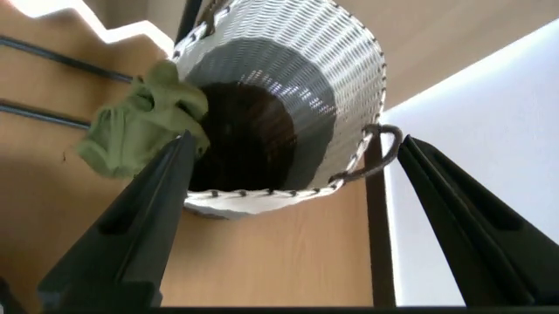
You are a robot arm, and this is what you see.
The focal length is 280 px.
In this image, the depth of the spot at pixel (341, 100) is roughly 0.69 m.
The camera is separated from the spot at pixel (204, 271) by 0.72 m.
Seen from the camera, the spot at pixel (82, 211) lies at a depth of 0.63 m.
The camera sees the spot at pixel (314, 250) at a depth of 0.90 m.
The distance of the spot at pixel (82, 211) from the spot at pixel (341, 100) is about 0.65 m.
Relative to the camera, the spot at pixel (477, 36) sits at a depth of 0.75 m.
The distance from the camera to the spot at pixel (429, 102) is 0.96 m.
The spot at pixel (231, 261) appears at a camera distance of 0.76 m.
